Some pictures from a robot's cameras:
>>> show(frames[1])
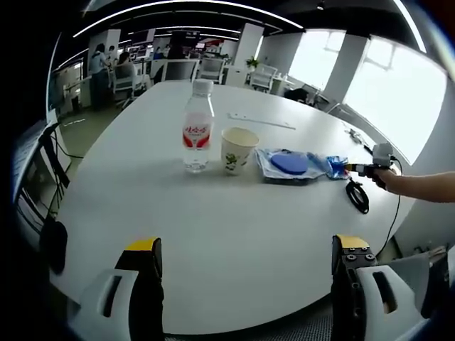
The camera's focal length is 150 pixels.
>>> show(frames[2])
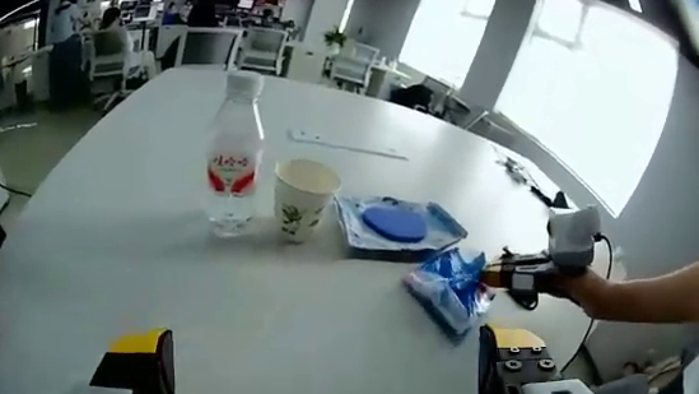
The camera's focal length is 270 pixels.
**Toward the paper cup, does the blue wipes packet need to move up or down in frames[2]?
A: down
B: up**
B

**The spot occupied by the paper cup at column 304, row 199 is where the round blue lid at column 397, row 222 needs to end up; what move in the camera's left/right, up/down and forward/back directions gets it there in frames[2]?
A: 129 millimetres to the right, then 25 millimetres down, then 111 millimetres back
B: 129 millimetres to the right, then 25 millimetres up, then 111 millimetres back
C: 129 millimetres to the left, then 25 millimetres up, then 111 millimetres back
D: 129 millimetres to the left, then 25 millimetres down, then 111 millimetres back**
C

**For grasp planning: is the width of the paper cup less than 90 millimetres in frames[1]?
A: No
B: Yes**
B

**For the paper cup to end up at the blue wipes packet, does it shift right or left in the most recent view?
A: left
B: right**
B

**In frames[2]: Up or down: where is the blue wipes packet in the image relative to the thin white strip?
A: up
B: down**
B

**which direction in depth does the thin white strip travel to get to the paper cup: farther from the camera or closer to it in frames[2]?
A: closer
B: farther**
A

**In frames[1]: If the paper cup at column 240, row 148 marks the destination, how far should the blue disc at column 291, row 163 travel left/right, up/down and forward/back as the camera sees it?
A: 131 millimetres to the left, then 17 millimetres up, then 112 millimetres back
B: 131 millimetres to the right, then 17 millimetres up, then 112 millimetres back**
A

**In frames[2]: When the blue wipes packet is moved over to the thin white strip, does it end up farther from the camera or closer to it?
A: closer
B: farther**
B

